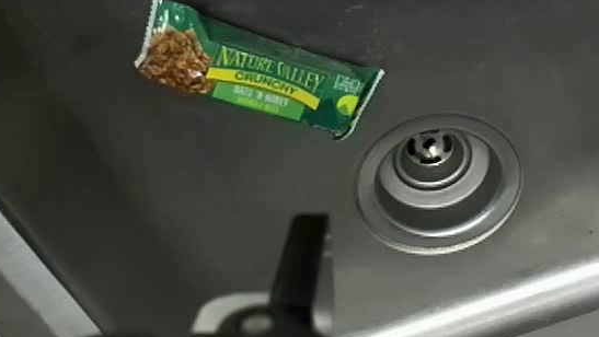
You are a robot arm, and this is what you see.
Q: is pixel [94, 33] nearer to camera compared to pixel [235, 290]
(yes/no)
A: Yes
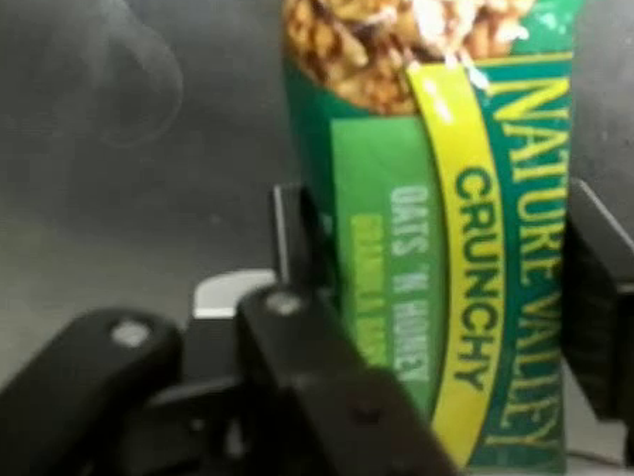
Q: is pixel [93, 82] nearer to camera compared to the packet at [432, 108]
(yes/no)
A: No
